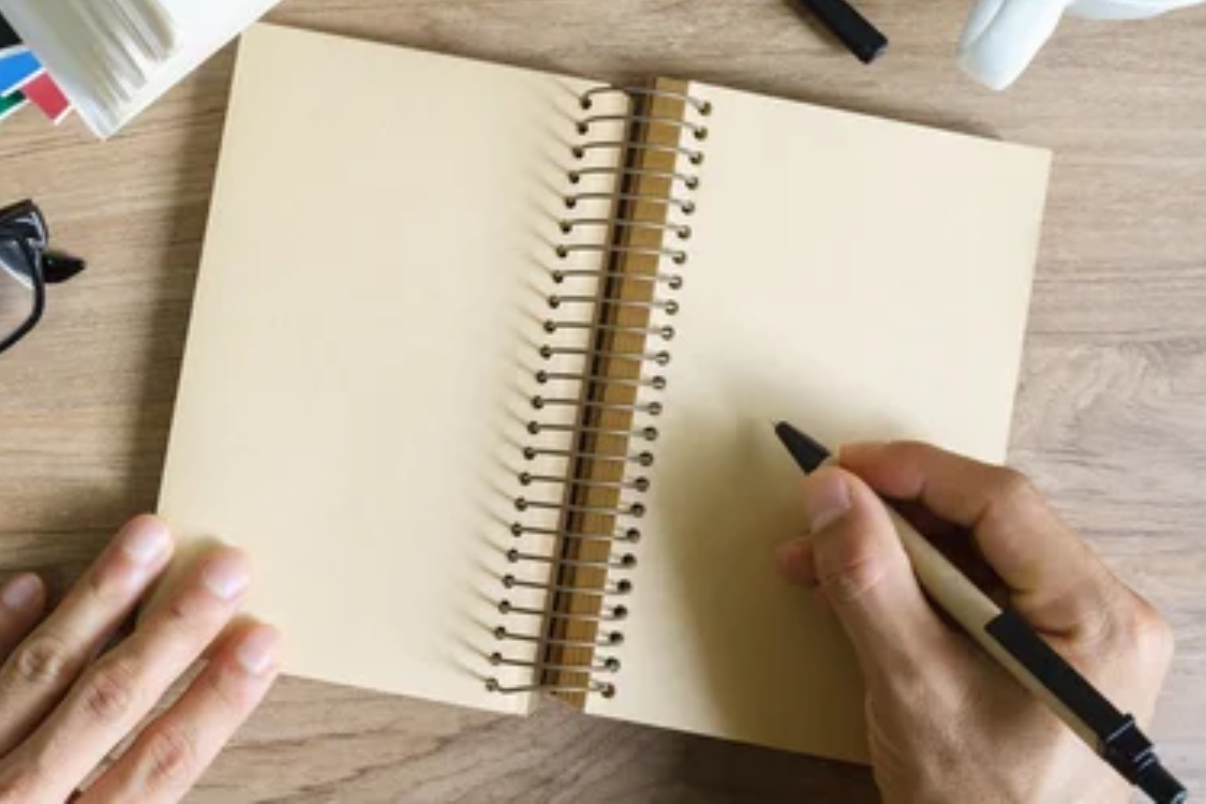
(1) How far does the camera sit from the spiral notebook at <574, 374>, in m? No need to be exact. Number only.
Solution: 0.76
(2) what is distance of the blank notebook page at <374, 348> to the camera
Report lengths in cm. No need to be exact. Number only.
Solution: 76
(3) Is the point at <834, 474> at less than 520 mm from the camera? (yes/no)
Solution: No.
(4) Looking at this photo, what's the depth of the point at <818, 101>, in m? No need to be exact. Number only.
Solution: 0.77
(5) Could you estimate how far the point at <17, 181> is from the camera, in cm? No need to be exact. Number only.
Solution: 76
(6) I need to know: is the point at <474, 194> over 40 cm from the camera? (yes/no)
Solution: Yes.
